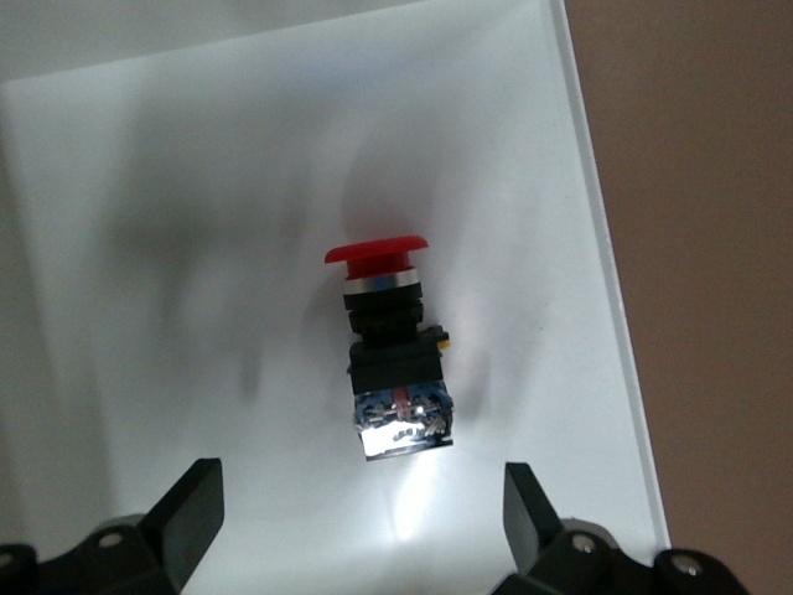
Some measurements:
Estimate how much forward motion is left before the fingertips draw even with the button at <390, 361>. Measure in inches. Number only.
0.5
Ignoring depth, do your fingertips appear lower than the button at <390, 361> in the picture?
yes
